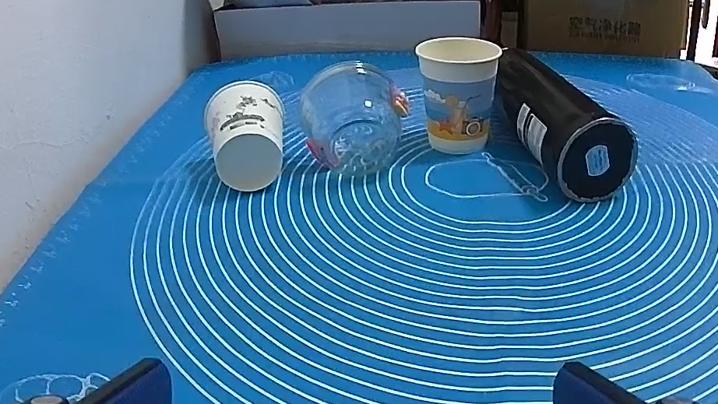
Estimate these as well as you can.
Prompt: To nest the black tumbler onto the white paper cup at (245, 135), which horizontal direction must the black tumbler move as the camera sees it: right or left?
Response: Left

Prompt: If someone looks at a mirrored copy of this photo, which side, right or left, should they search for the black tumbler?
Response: Left

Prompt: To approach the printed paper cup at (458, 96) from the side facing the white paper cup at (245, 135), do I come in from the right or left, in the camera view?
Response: Left

